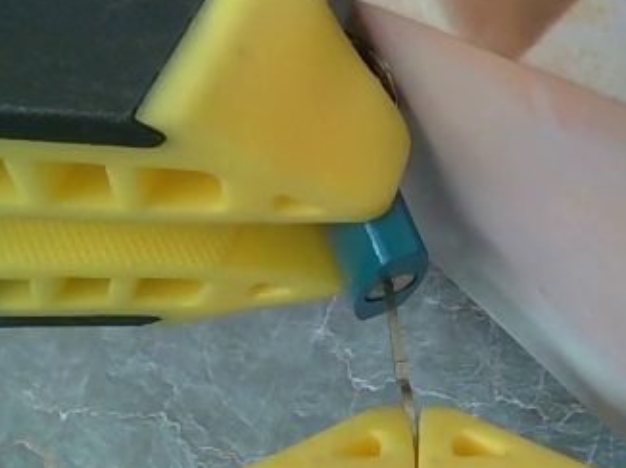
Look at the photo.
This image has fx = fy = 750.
[INFO] point (x=141, y=200) depth from viewpoint: 9 cm
[INFO] depth to point (x=469, y=380): 21 cm
[INFO] distance camera to point (x=75, y=424): 29 cm
[INFO] distance point (x=363, y=45) to point (x=325, y=422): 14 cm
